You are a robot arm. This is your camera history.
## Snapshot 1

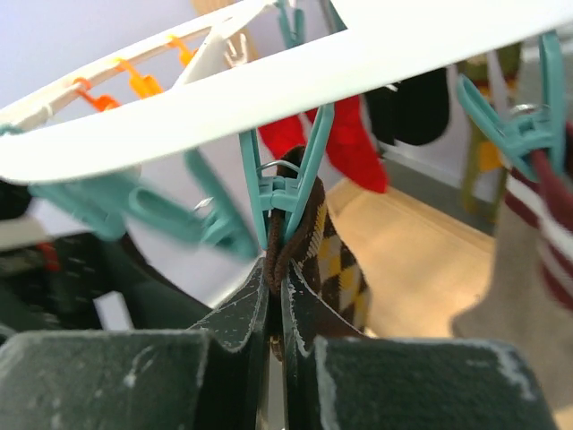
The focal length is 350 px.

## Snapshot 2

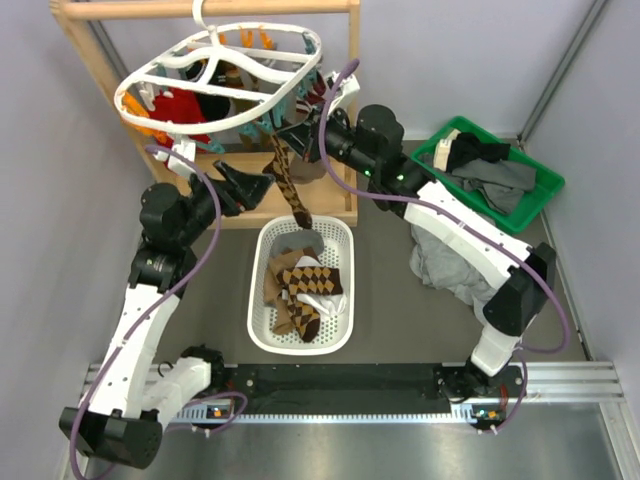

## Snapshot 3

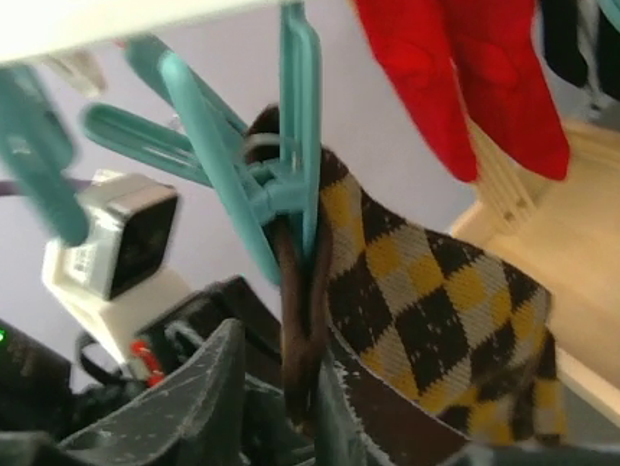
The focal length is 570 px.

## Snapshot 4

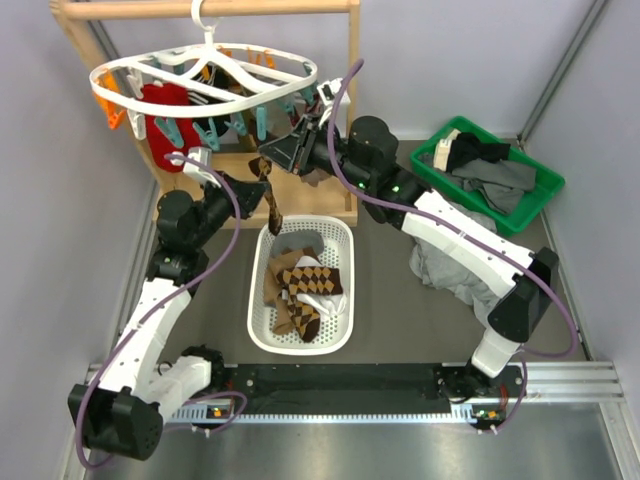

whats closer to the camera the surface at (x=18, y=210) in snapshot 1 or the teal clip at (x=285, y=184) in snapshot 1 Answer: The teal clip at (x=285, y=184) in snapshot 1, I think.
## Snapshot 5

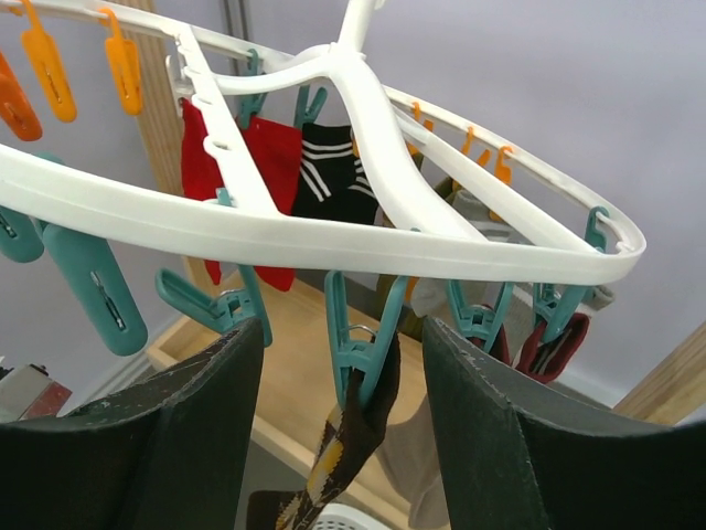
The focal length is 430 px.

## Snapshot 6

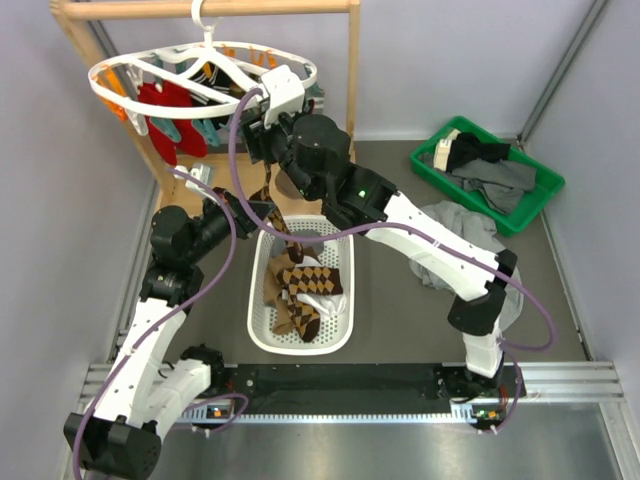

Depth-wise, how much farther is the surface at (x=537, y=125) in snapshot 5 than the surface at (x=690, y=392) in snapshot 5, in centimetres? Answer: The surface at (x=537, y=125) in snapshot 5 sits 21.5 centimetres further back.
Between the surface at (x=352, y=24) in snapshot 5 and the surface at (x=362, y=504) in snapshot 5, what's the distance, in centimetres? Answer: That's roughly 47.8 centimetres.
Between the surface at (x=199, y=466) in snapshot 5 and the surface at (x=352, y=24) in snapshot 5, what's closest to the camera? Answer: The closer one is the surface at (x=199, y=466) in snapshot 5.
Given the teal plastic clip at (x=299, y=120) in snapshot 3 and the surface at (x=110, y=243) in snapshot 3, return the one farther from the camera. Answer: Farther: the surface at (x=110, y=243) in snapshot 3
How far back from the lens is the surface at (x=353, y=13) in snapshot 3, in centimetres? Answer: Somewhere near 61.3 centimetres.
